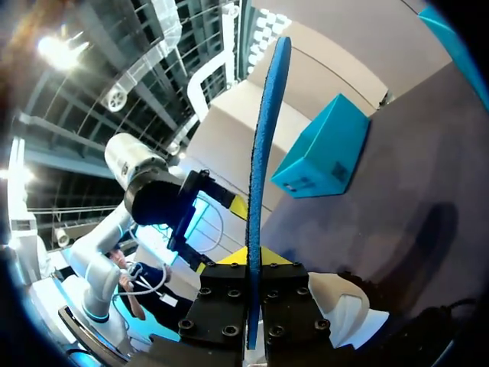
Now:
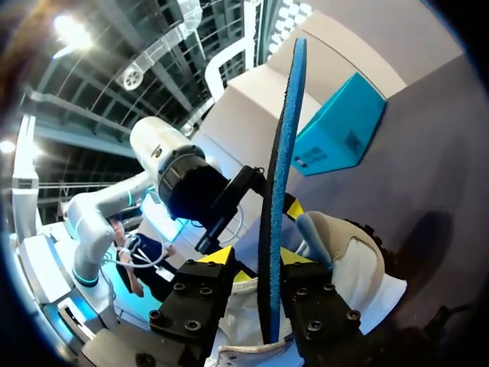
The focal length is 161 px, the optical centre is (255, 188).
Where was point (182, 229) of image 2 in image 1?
hidden
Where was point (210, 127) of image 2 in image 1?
[197, 147]
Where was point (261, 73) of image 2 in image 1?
[243, 89]
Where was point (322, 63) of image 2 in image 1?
[303, 74]
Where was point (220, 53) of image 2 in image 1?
[201, 69]
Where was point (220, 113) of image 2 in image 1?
[206, 133]
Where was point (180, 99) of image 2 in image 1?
[164, 117]
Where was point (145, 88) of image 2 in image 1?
[130, 108]
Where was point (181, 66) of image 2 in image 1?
[163, 85]
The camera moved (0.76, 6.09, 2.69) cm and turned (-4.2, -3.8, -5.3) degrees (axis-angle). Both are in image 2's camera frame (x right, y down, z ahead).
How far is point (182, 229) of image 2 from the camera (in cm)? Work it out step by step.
In image 1: hidden, so can't triangulate
Depth ≈ 177.7 cm
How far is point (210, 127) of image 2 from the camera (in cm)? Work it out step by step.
In image 1: (197, 147)
Lens distortion: too large to triangulate
Depth ≈ 184.0 cm
